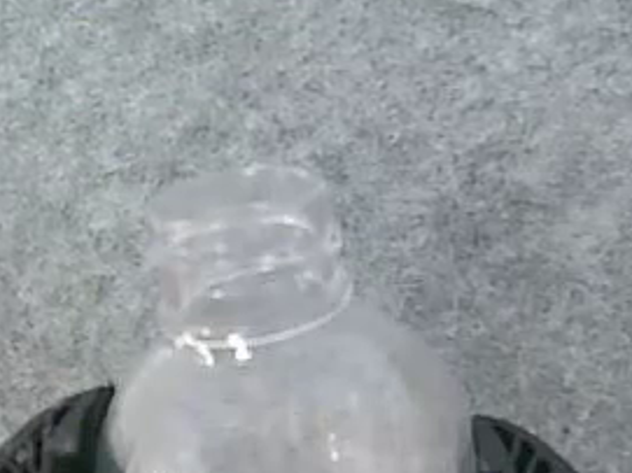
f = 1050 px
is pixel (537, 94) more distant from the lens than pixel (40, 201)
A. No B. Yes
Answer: A
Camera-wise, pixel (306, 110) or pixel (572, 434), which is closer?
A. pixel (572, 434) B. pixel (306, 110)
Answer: A
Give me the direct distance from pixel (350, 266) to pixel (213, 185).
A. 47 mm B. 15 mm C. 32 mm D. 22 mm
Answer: A
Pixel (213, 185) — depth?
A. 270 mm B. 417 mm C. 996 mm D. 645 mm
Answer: A
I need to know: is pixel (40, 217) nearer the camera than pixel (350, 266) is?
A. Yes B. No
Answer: B
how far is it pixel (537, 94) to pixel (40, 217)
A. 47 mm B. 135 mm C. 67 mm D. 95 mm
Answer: B
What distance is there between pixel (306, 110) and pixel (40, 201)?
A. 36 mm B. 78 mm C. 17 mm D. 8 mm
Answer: B
